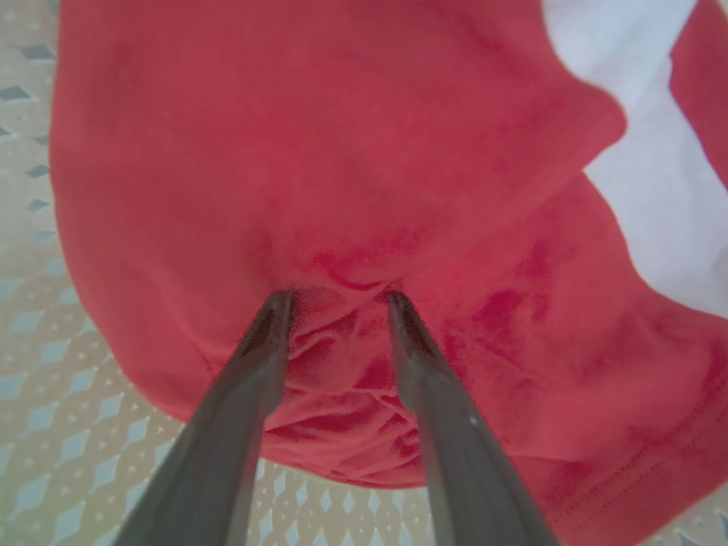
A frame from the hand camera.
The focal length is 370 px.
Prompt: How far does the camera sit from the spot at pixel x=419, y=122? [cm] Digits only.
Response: 10.4

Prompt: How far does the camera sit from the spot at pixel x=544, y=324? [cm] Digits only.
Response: 13.2

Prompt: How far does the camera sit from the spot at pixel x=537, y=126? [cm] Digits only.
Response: 10.3

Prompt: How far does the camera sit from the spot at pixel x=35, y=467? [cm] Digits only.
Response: 9.3

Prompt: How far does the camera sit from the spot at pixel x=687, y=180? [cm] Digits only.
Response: 12.9

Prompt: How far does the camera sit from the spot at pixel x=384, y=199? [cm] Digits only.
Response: 11.4

